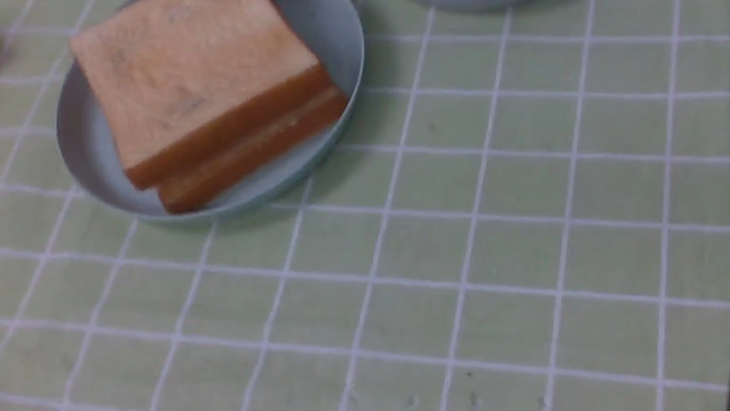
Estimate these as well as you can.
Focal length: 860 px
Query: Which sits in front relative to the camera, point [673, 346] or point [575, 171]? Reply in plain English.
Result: Point [673, 346], I think.
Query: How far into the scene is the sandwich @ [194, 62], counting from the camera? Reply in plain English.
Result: Its depth is about 19.3 inches.
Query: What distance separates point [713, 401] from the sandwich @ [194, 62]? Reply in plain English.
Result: About 12.7 inches.
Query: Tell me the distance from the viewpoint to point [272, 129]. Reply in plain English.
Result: 19.0 inches, roughly.
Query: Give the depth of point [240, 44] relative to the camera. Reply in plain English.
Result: About 19.2 inches from the camera.
